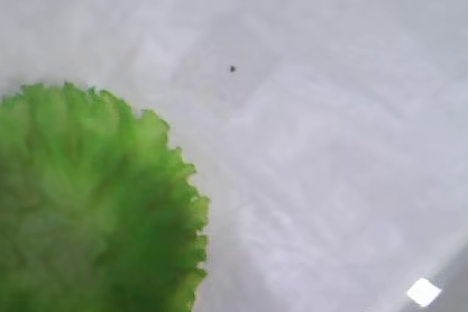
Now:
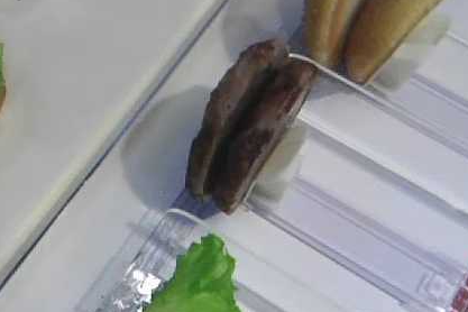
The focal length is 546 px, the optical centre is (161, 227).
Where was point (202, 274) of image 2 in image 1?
out of view
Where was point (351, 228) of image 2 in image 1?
out of view
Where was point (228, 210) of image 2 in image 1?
out of view
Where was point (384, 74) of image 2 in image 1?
out of view
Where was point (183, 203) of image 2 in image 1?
out of view
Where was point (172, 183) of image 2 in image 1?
out of view
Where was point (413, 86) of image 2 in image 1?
out of view
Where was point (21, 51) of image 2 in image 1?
[228, 181]
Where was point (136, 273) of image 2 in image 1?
out of view
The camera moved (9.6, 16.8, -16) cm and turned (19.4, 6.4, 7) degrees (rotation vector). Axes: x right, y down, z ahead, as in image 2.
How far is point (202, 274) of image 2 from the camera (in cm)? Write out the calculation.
Match in image 1: out of view, so can't triangulate
Estimated depth ≈ 24.8 cm
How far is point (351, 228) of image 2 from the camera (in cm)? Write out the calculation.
Match in image 1: out of view, so can't triangulate
Estimated depth ≈ 33.5 cm
